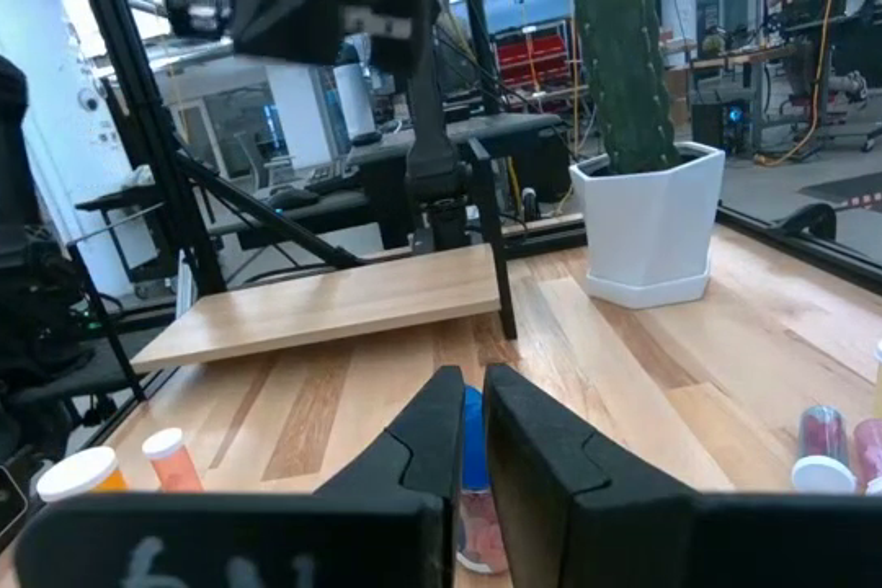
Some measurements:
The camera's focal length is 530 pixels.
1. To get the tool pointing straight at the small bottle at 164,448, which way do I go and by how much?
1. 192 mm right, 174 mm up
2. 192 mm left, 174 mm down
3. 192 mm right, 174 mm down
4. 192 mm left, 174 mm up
2
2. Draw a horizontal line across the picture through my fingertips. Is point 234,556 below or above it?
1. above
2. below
2
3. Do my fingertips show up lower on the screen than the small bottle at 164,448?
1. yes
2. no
2
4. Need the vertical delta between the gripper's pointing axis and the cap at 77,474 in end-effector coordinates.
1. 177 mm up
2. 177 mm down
2
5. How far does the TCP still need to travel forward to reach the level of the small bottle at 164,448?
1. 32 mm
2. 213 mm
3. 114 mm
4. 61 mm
2
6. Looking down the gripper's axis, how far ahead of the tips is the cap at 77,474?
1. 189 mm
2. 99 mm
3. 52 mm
1
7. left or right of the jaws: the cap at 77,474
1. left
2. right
1
